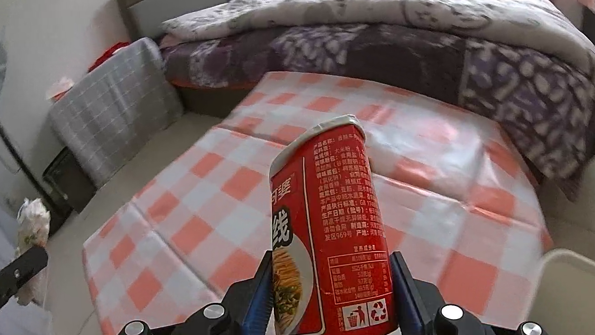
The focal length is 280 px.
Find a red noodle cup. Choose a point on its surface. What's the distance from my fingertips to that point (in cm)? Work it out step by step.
Where the fingertips would meet: pixel (337, 268), depth: about 12.9 cm
Red noodle cup: pixel (330, 238), depth: about 9.4 cm
Ahead = object depth - fingertip depth = 9.4 - 12.9 = -3.5 cm
Right of the fingertips: about -0.3 cm
Down from the fingertips: about -2.1 cm
Distance = sqrt(ahead^2 + right^2 + down^2) = sqrt((-3.5)^2 + (-0.3)^2 + (-2.1)^2) = 4.1 cm
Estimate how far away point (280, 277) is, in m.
0.098
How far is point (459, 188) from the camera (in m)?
0.329
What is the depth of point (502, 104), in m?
0.428
